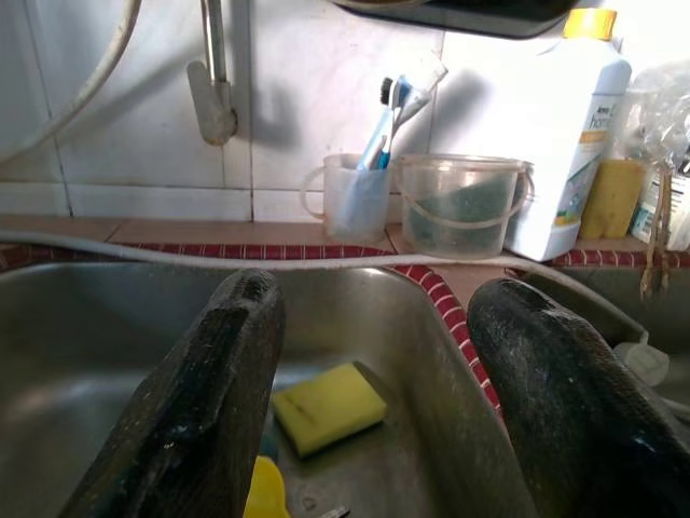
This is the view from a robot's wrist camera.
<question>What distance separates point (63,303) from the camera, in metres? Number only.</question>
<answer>0.394</answer>
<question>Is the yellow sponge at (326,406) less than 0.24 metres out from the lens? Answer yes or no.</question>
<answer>No.</answer>
